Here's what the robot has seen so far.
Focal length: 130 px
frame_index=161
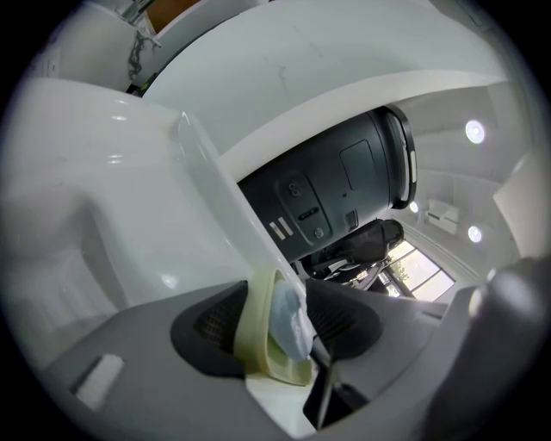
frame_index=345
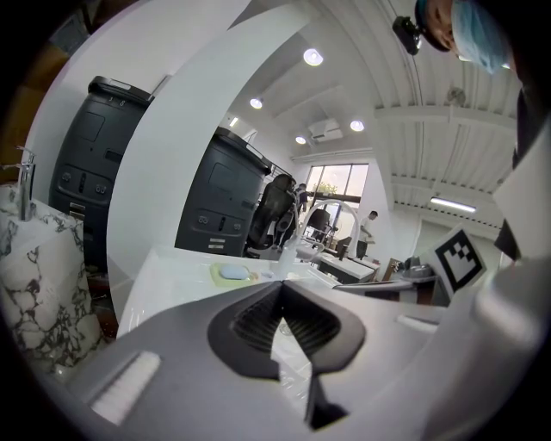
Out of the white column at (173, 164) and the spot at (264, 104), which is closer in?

white column at (173, 164)

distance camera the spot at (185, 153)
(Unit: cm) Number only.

29

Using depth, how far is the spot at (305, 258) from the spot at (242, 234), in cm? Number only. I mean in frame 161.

99

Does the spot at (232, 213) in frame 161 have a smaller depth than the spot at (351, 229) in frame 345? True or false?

true

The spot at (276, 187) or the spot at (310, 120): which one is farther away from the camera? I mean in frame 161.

spot at (276, 187)

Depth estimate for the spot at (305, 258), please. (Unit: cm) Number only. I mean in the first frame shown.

103

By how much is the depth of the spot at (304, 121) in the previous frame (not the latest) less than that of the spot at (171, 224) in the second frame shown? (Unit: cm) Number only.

13

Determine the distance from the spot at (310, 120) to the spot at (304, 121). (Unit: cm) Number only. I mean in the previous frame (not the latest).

2

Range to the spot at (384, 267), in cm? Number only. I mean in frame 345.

383

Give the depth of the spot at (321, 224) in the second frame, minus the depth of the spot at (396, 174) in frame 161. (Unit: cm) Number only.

246

